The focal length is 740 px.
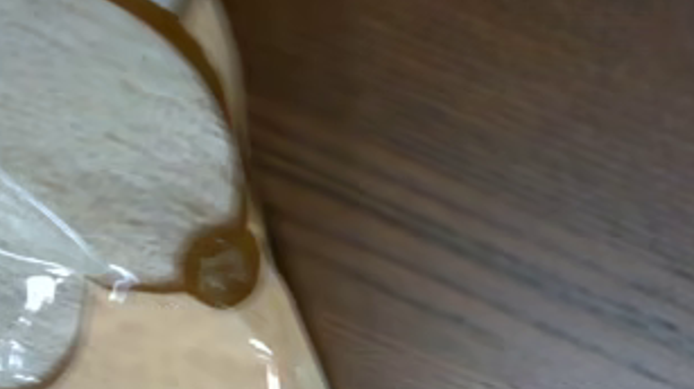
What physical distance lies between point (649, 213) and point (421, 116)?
57mm

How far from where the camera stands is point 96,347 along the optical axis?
20.5cm

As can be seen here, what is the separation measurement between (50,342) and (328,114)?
0.106 meters

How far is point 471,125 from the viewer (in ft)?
0.601

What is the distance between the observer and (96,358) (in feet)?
0.678

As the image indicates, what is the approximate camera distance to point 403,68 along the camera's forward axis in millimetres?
180

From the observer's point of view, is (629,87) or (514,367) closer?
(629,87)

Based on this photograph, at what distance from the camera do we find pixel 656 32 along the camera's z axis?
172mm

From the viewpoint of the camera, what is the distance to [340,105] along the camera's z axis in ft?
0.605

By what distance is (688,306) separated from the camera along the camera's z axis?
7.66 inches

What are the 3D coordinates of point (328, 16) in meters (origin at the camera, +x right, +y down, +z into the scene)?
(-0.005, -0.042, 0.177)

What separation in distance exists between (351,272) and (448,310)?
2.7cm

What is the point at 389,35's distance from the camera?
17.7 centimetres

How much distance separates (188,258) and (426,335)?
2.66 inches

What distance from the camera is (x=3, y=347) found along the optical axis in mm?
208

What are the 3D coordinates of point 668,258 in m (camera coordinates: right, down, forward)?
(0.075, 0.015, 0.191)

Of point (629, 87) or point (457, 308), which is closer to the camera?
point (629, 87)

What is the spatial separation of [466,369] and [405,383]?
0.017 m

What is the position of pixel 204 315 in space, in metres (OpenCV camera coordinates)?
(-0.039, 0.033, 0.198)

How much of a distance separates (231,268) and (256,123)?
1.51 inches
